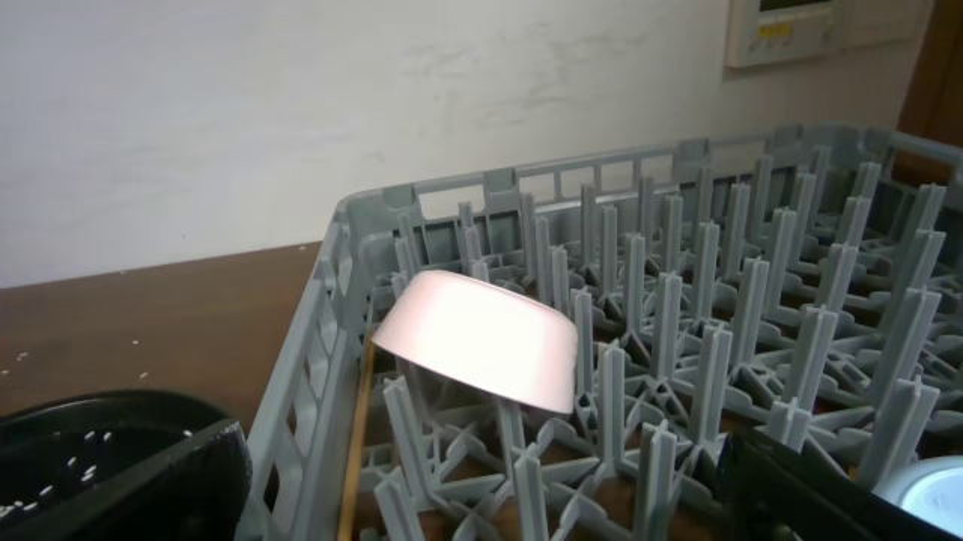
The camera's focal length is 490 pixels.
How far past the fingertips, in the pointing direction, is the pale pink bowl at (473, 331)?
13.0 centimetres

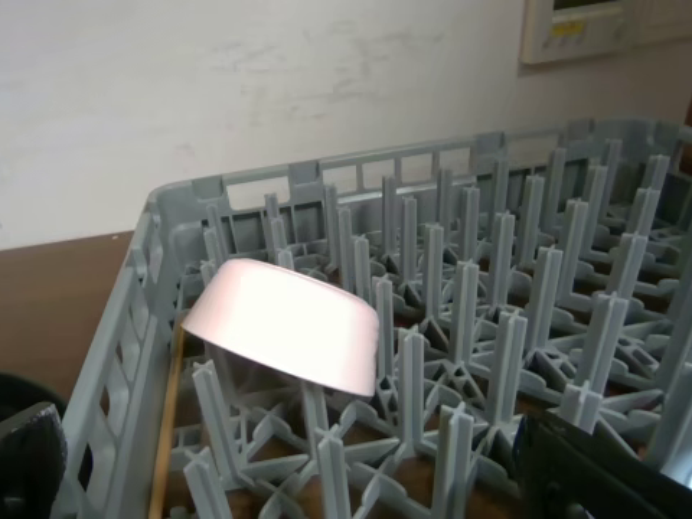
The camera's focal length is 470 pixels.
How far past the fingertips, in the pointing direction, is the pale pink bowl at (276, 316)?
13.1 centimetres

